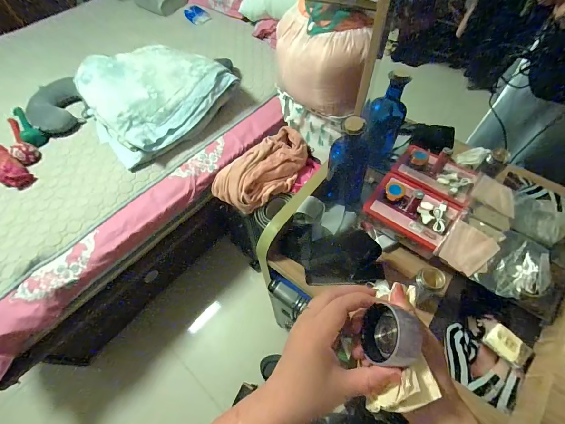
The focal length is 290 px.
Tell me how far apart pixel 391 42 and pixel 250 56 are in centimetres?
123.0

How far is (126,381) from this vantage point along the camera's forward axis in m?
1.329

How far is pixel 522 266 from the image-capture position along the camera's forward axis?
60.9 centimetres

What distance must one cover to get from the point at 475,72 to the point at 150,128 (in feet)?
6.735

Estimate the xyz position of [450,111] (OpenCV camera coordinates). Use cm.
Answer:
(131.8, -78.5, 223.5)

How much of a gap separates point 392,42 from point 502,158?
1.690 meters

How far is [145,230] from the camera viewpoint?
1061 mm

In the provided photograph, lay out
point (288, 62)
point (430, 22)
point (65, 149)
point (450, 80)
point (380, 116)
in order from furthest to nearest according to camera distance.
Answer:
point (450, 80)
point (430, 22)
point (65, 149)
point (288, 62)
point (380, 116)

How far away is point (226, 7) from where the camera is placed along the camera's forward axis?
1587 millimetres

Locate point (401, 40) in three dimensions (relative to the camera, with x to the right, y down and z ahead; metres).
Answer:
(0.825, -1.195, 1.981)

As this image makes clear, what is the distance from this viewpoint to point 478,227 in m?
0.663

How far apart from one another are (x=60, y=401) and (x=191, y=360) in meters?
0.556

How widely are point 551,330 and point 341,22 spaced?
0.846m

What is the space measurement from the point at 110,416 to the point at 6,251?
0.872 metres

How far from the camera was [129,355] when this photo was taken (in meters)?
1.334

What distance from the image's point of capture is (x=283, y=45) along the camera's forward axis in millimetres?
842

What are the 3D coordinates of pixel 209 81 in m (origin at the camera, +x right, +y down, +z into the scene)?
(-0.290, -0.517, 1.133)

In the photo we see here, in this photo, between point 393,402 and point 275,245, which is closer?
point 393,402

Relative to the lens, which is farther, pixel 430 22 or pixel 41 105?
pixel 430 22

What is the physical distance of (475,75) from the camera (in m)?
1.910

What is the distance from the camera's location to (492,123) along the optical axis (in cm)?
109.4

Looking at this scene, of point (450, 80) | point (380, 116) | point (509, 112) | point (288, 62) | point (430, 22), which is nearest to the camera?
point (380, 116)

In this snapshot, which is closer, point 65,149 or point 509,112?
point 509,112
